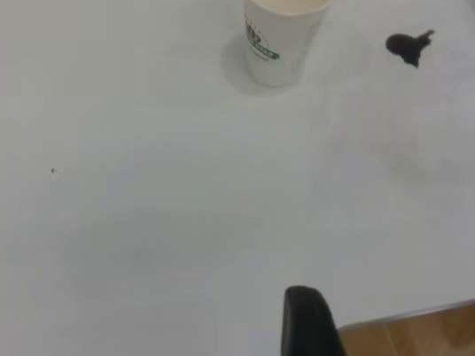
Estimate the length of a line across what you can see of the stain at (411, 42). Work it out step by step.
Actual size ≈ 3.5 cm
Opposite edges: (395, 34), (423, 48)
Size in the image = √((423 - 395)² + (48 - 34)²) = 31 px
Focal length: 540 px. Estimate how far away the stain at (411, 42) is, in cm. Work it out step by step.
Depth = focal length × actual size / size in the image = 540 × 3.5 / 31 = 61.0 cm
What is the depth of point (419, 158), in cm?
54.1
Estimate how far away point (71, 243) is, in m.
0.51
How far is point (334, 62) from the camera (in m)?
0.59
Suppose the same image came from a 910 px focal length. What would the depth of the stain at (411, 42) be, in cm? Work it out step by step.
Depth = focal length × actual size / size in the image = 910 × 3.5 / 31 = 102.7 cm
